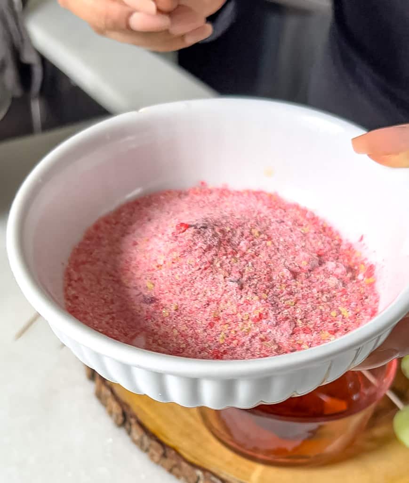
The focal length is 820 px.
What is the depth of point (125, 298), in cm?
32.8
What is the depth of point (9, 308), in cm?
42.0
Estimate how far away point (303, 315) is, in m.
0.313
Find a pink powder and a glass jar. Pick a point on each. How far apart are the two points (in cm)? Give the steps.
Pink powder: pixel (219, 276), depth: about 32.2 cm
Glass jar: pixel (304, 420), depth: about 34.8 cm
Gap across the image: about 7.2 cm
Depth gap = 34.8 - 32.2 = 2.6 cm
Total distance = sqrt(gap across the image^2 + depth gap^2) = sqrt(7.2^2 + 2.6^2) = 7.7 cm
